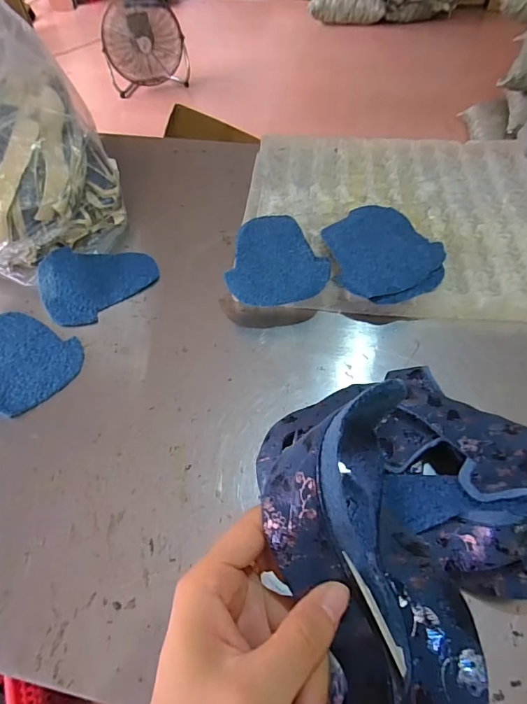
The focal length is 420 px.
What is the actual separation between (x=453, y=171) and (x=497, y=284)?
10.49 inches

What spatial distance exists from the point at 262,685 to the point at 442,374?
1.326 ft

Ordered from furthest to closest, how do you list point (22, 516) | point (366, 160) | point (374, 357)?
point (366, 160)
point (374, 357)
point (22, 516)

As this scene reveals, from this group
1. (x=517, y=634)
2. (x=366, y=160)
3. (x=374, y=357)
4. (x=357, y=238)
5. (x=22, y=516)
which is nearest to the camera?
(x=517, y=634)

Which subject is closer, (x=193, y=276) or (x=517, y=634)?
(x=517, y=634)

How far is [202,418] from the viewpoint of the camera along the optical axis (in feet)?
1.516

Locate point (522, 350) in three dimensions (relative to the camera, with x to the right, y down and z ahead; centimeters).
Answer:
(31.3, -0.2, 50.2)

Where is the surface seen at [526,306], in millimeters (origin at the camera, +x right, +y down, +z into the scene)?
(325, -56, 513)

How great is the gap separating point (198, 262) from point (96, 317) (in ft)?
0.536

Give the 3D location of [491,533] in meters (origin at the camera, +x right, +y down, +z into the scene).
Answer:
(0.182, 0.145, 0.331)

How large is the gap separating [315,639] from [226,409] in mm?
316

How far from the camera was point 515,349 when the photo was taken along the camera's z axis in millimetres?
503

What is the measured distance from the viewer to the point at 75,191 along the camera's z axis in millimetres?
581

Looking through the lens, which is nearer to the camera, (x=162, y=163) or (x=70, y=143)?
(x=70, y=143)

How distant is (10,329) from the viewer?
1.769 ft

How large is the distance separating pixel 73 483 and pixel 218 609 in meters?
0.305

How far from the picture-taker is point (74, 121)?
593mm

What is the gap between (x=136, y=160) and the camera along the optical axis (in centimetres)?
77.4

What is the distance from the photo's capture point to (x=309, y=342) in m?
0.510

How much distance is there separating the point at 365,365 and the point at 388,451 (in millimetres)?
112

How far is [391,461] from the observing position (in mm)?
407

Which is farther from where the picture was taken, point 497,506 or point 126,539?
point 126,539

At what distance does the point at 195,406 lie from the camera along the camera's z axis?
469mm
